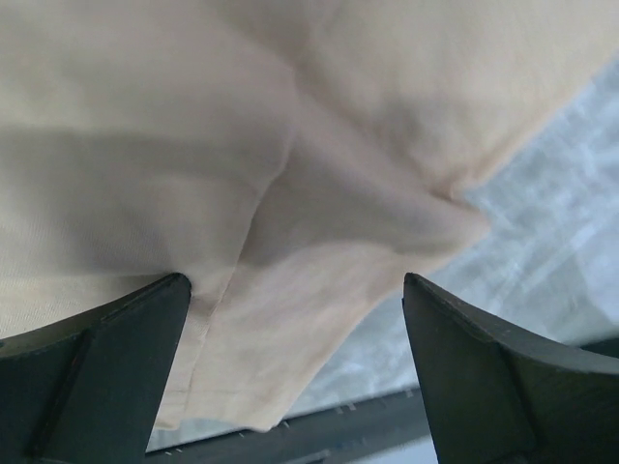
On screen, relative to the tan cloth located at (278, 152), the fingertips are lower.
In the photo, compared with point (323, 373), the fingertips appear higher.
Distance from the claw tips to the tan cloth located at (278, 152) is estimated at 5.1cm.
